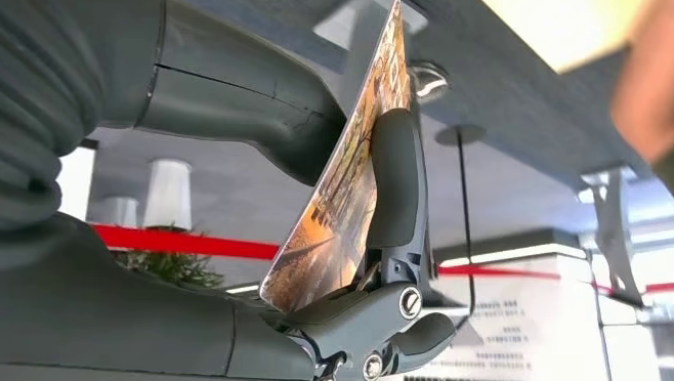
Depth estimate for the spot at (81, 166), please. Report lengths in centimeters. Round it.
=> 256 centimeters
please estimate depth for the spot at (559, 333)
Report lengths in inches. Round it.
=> 156 inches
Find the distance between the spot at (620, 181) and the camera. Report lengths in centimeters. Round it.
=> 298 centimeters
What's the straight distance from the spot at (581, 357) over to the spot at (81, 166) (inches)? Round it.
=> 166 inches
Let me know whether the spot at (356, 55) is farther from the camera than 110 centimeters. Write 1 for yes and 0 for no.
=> 1
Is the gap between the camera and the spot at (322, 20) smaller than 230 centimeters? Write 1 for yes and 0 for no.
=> 1
